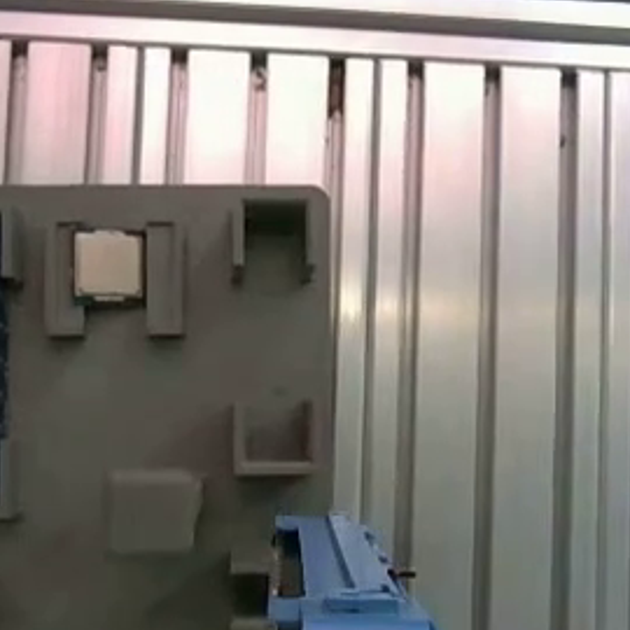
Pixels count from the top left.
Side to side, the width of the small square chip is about 1.2 in.
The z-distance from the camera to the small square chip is 17.3 in.
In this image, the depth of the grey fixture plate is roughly 17.4 in.
